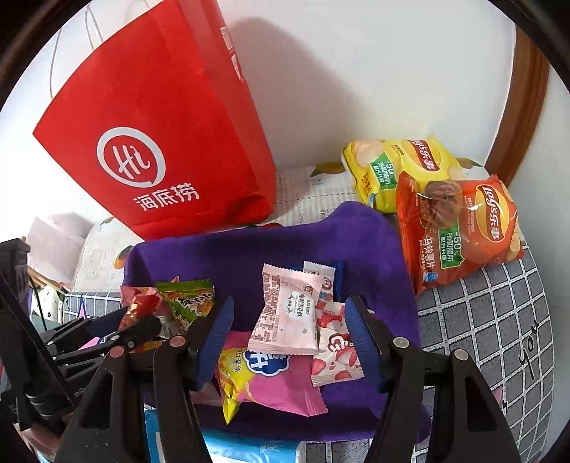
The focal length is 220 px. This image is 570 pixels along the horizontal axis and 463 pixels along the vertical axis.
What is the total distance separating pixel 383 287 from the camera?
0.182 m

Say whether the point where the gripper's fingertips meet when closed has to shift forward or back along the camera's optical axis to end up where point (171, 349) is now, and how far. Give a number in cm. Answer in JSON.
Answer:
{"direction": "back", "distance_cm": 6.1}

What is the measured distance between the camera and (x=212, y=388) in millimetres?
179

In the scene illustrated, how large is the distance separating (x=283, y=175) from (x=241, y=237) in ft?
0.451

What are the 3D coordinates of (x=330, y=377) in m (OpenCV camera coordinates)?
(0.032, 0.105, 0.145)

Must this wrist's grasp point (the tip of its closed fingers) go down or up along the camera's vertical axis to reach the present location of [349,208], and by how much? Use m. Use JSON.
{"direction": "up", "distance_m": 0.074}

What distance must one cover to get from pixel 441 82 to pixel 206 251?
408 millimetres

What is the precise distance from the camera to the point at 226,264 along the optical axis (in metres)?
0.248

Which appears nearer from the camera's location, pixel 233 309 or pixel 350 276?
pixel 233 309

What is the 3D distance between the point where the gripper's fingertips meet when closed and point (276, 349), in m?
0.048

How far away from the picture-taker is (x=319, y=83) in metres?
0.223

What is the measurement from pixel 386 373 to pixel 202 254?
9.23 inches

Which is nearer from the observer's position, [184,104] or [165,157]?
[184,104]

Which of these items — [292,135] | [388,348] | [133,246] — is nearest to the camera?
[388,348]

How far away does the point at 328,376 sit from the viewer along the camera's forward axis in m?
0.146

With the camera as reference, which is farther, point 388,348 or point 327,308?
point 327,308

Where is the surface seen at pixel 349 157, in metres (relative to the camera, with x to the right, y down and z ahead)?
(0.078, -0.110, 0.264)

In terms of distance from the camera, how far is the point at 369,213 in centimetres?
21.1

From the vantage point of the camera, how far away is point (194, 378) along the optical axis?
6.1 cm

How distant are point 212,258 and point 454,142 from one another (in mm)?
443

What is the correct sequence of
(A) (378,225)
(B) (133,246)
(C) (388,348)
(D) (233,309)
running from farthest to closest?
(B) (133,246), (A) (378,225), (D) (233,309), (C) (388,348)

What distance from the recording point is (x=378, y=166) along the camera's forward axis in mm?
226

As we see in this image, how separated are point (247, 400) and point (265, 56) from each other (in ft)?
1.108

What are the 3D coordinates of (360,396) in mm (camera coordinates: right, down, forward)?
(66, 141, 158)

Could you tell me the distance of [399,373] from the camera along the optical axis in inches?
2.32

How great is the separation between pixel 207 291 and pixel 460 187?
29.3 cm

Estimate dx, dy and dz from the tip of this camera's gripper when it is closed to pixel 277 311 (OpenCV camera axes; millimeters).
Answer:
(-10, 16, 32)
